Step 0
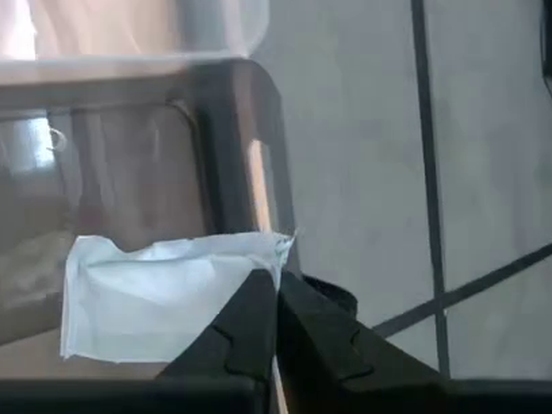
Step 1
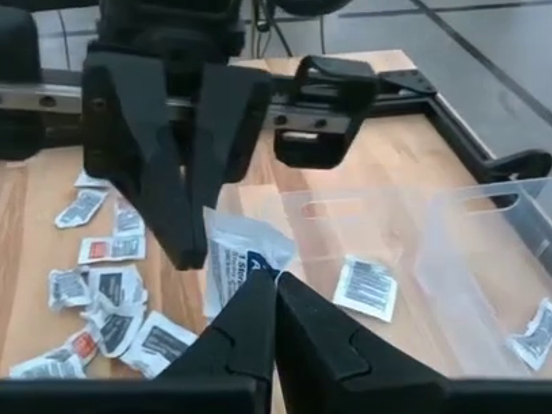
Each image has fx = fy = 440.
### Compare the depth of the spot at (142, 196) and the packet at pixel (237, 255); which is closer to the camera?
packet at pixel (237, 255)

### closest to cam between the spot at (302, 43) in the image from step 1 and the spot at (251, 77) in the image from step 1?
spot at (251, 77) in the image from step 1

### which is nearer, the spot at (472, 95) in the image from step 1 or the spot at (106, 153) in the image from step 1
spot at (106, 153) in the image from step 1

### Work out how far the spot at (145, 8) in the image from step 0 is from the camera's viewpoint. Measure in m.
0.25

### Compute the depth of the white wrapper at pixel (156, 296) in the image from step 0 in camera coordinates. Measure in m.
0.11

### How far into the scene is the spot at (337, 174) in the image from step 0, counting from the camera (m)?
1.51

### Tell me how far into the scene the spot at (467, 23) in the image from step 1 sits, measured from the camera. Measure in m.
2.99

